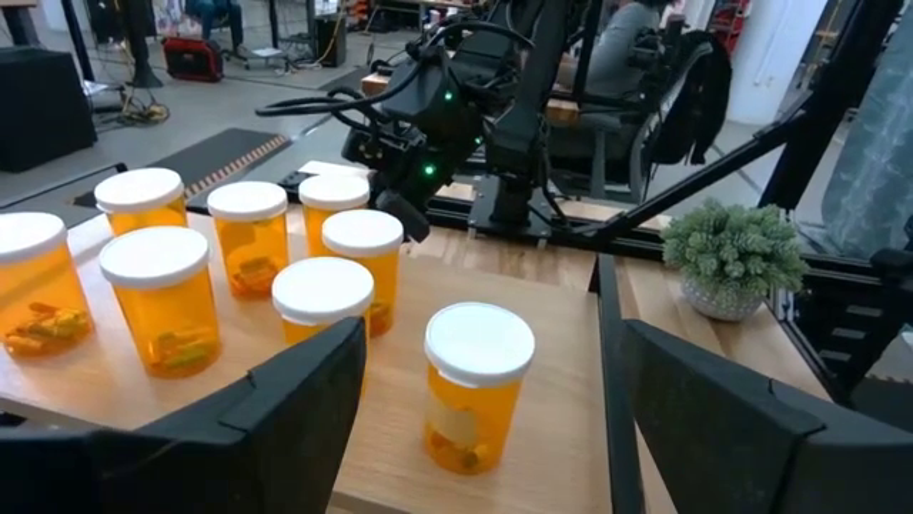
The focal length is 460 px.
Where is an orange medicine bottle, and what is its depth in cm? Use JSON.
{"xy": [480, 341], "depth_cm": 18.8}
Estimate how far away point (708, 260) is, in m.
0.54
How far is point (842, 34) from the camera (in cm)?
53.8
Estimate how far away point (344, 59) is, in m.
4.88
